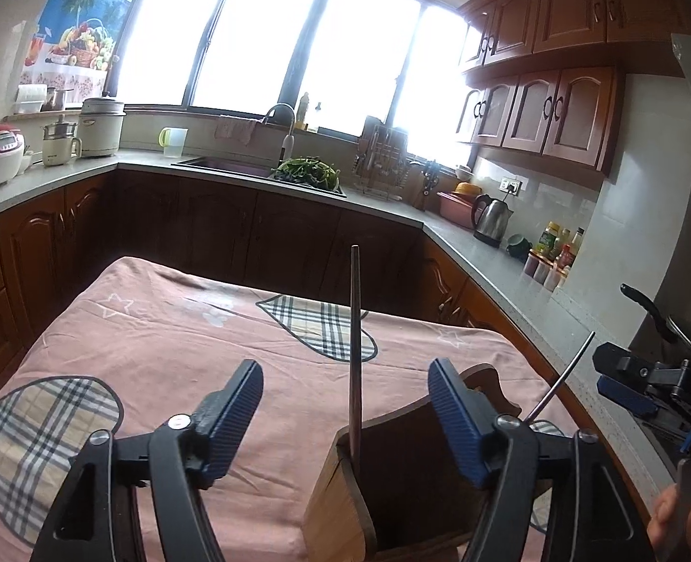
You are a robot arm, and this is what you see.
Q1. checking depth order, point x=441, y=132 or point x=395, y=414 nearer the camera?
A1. point x=395, y=414

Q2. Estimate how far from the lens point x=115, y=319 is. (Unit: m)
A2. 0.32 m

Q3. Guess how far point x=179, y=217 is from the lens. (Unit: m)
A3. 1.15 m

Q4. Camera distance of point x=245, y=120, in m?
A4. 1.48 m

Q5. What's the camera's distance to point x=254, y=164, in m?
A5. 1.57 m

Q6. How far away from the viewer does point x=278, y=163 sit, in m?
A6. 1.57 m

